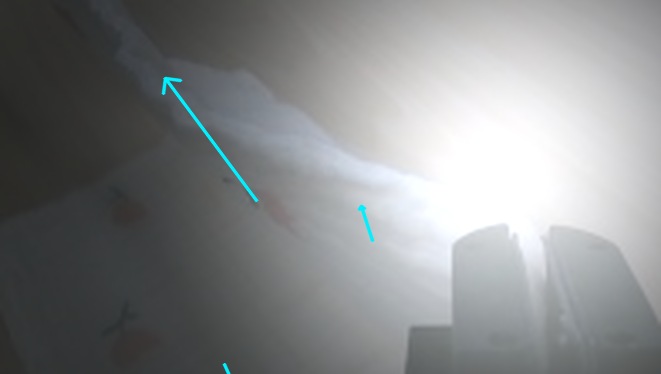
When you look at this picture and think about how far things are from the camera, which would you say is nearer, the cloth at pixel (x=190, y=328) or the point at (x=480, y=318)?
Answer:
The point at (x=480, y=318).
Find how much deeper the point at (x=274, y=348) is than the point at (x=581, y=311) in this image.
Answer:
18.1 centimetres.
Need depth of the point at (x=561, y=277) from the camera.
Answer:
8.9 centimetres.
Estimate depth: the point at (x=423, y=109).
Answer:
33.6 centimetres.
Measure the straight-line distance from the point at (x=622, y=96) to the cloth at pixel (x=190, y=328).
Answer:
20.3 centimetres.
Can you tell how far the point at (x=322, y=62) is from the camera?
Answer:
38.1 centimetres.
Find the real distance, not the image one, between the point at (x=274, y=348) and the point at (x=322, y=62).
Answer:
17.0 centimetres.
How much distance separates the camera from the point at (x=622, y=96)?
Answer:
31.0 centimetres.
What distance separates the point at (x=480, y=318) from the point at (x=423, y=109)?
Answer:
26.2 centimetres.
